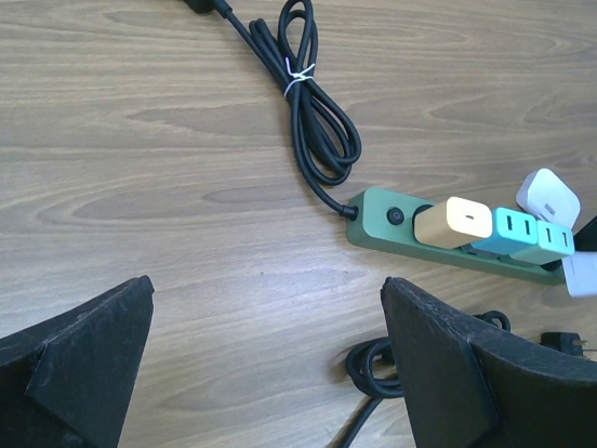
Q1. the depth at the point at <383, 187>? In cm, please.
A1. 40.1 centimeters

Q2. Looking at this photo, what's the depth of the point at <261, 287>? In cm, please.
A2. 33.2 centimeters

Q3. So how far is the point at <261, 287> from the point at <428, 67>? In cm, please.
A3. 30.8 centimeters

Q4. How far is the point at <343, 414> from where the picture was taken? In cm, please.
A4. 32.7 centimeters

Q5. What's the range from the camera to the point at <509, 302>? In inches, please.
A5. 16.4 inches

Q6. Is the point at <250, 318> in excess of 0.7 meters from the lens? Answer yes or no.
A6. no

